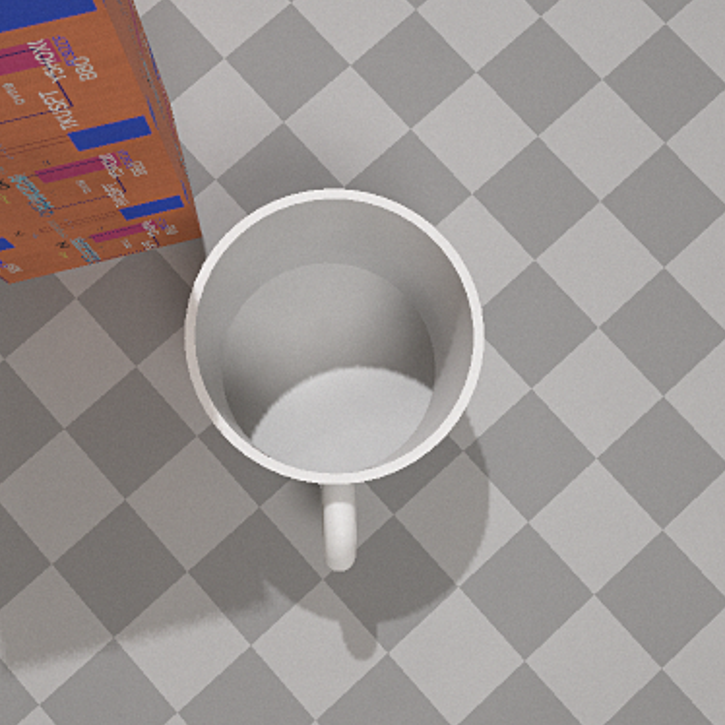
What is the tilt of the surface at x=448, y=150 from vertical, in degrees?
About 90°

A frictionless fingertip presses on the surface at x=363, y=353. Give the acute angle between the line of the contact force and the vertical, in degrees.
About 0°

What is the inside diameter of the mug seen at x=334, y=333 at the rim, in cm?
About 8 cm

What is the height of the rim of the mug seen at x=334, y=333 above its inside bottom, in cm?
About 7 cm

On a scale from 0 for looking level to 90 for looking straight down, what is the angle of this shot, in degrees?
About 81°

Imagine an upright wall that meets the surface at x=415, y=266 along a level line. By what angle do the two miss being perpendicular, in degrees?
About 90°

